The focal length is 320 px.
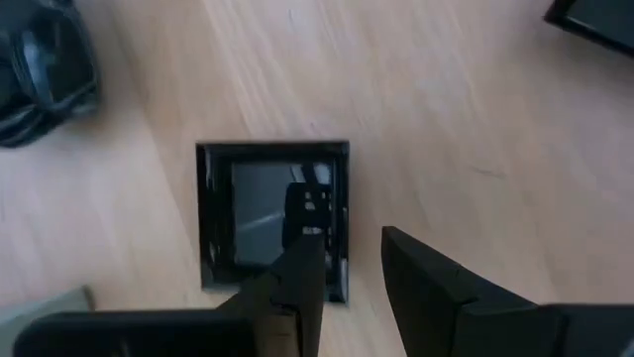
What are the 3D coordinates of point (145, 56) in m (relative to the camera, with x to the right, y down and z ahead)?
(-0.082, -0.059, 0.149)

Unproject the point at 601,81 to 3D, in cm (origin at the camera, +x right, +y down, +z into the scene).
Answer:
(9.6, -3.4, 10.8)

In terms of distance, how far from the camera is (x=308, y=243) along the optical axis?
92 mm

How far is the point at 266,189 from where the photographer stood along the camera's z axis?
0.13 m

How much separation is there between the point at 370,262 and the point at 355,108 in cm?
6.2

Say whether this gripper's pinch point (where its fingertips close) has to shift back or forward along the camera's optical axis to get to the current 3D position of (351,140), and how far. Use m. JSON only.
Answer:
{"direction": "forward", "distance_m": 0.020}

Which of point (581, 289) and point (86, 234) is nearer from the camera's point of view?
point (581, 289)

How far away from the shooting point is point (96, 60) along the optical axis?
155mm

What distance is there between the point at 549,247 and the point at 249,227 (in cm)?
11.5

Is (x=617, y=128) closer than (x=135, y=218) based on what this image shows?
Yes

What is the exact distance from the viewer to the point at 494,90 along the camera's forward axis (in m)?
0.12

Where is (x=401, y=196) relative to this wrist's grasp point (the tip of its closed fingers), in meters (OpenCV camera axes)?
(0.022, -0.013, 0.017)

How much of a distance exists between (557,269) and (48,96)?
0.21 meters

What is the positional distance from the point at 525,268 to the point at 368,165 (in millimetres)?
70

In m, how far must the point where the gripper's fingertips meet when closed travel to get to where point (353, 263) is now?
0.03

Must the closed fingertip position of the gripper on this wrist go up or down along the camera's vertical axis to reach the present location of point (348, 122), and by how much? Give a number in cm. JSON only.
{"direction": "up", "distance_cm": 4.3}

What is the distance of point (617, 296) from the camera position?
112 mm

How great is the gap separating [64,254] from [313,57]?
0.17 metres

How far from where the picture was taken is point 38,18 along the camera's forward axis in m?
0.13

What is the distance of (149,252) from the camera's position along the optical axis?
156 mm

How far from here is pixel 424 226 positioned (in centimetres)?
12.5

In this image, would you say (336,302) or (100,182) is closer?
(336,302)

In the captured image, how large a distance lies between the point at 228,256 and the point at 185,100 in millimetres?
73

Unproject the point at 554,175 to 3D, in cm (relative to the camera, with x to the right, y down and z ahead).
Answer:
(8.4, -0.2, 11.3)

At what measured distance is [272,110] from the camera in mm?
136
